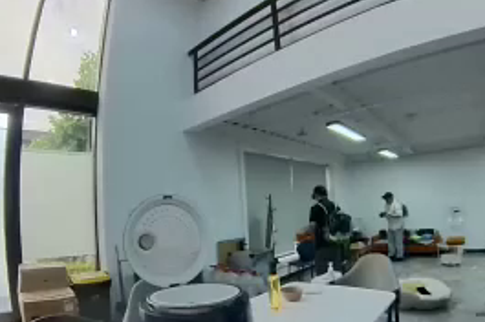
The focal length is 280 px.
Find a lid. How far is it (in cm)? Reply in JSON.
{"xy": [165, 229], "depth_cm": 99.1}
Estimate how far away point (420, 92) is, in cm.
426.4
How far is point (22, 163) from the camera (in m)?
3.39
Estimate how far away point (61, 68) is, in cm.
376.4
